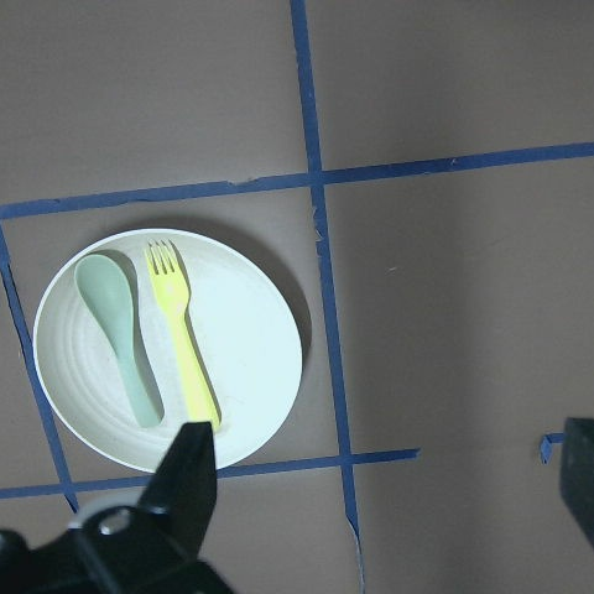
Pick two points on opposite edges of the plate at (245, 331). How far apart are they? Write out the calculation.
Physical size ~ 20.2 cm
Edge pixels: (34, 350), (301, 350)
Apparent size = 301 - 34 = 267 px
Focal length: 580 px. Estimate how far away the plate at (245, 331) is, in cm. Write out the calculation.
Distance = focal length * physical size / apparent size = 580 * 20.2 / 267 = 43.9 cm
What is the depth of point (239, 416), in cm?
46.9
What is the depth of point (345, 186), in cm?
42.2
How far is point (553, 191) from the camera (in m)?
0.425
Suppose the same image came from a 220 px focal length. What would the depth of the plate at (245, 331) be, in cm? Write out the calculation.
Distance = focal length * physical size / apparent size = 220 * 20.2 / 267 = 16.6 cm
